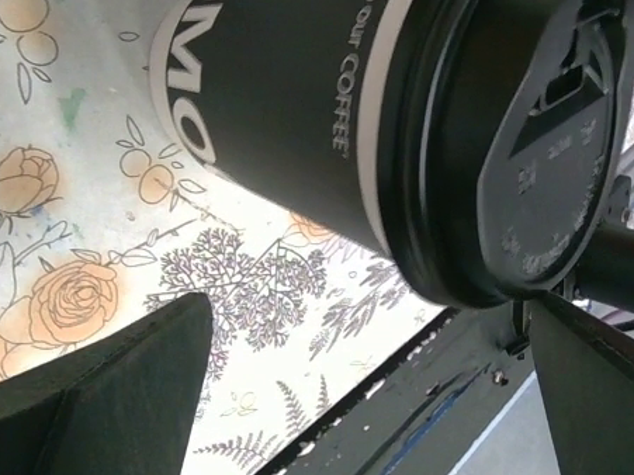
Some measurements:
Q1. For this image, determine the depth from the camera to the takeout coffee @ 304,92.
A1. Approx. 12.6 cm.

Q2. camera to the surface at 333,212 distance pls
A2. Approx. 13.1 cm.

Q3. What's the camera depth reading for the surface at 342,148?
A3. Approx. 11.9 cm.

